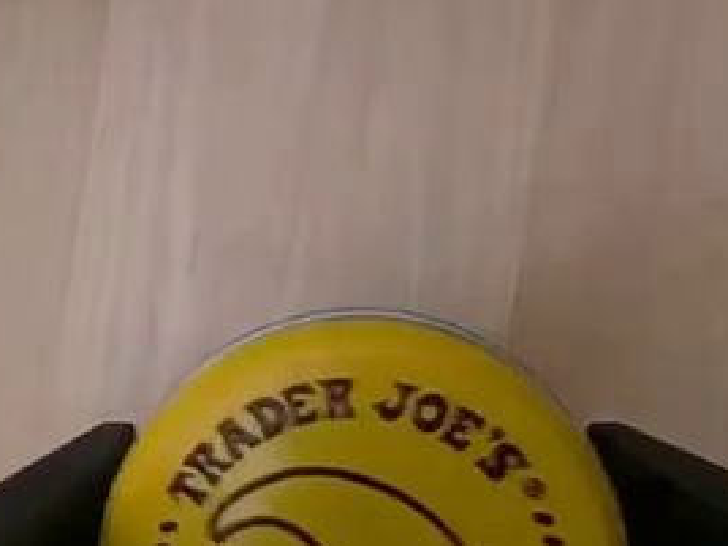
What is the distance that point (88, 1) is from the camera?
185 mm

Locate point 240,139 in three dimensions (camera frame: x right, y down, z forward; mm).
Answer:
(-26, -28, 184)

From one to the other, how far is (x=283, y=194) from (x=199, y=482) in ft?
0.369

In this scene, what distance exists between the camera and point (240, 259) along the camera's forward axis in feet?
0.600

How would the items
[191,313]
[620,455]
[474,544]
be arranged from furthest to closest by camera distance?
[191,313], [620,455], [474,544]

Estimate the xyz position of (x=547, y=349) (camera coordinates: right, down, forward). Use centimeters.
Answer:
(3.7, 1.6, 18.3)

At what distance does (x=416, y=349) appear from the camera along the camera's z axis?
0.254 ft

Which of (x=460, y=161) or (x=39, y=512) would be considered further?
(x=460, y=161)

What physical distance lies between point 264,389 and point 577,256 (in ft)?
0.391

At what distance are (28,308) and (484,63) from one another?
0.108m

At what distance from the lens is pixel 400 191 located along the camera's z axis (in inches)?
7.25

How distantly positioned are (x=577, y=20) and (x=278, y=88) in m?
0.062

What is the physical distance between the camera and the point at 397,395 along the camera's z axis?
0.076 m

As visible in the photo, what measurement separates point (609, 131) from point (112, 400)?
0.116 m

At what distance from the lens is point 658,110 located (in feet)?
0.610

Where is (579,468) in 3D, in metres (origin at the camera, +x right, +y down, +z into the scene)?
(0.018, 0.017, 0.077)

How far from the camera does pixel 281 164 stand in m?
0.184

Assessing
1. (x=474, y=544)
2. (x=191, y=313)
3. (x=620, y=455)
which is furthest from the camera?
(x=191, y=313)

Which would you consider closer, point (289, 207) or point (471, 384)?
point (471, 384)

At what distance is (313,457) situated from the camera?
75 millimetres

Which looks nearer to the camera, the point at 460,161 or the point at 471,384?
the point at 471,384

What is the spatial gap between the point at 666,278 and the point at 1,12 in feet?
0.492

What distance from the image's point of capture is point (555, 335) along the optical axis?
0.183 meters
